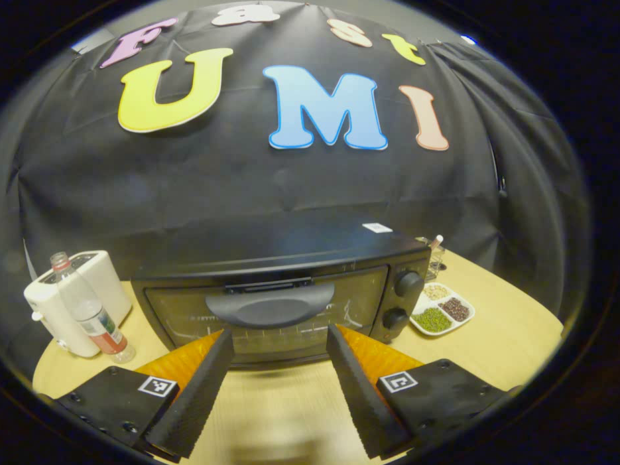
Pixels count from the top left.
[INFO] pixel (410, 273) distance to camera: 0.240m
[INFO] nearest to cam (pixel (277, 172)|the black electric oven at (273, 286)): The black electric oven at (273, 286)
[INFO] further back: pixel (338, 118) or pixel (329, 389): Pixel (338, 118)
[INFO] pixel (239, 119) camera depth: 0.452m
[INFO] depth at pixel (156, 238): 0.468m
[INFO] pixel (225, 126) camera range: 0.445m
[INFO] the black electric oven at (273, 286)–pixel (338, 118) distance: 0.557m
